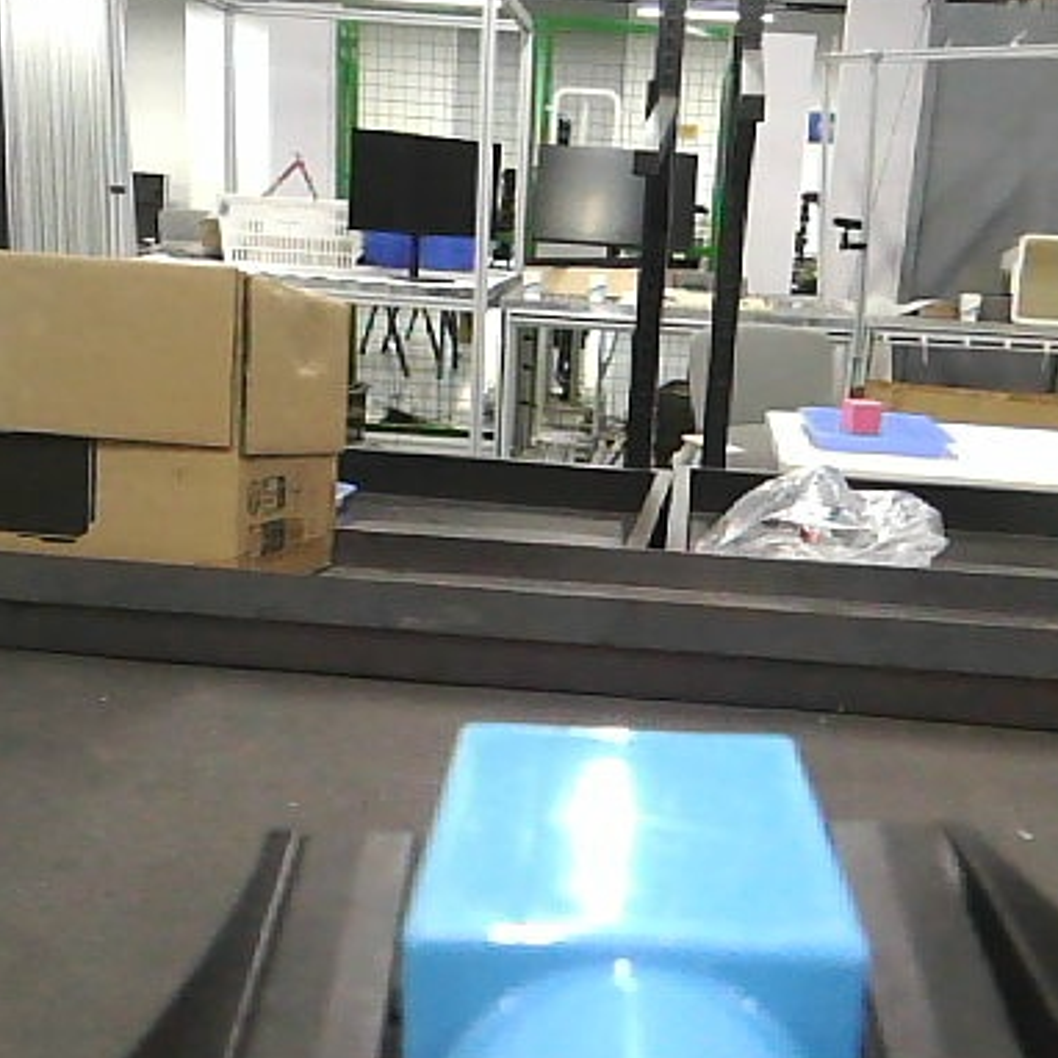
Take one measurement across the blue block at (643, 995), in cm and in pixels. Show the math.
Real size ≈ 2.9 cm
Edges: (405, 995), (865, 995)
Size in the image = 865 − 405 = 460 px
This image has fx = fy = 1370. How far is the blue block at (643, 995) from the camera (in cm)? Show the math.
Depth = focal length × real size ÷ size in the image = 1370 × 2.9 ÷ 460 = 8.6 cm
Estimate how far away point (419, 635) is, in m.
1.01
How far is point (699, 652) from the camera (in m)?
1.00
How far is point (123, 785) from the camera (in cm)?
83.2
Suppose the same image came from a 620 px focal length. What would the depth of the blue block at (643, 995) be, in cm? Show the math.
Depth = focal length × real size ÷ size in the image = 620 × 2.9 ÷ 460 = 3.9 cm
